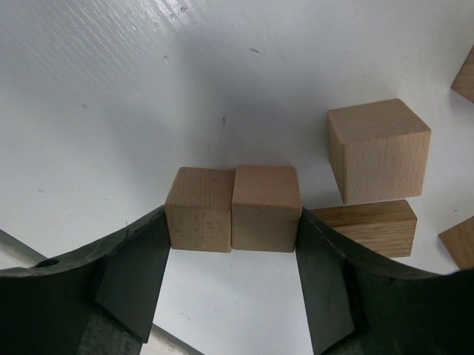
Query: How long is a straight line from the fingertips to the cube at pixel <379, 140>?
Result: ~0.078 meters
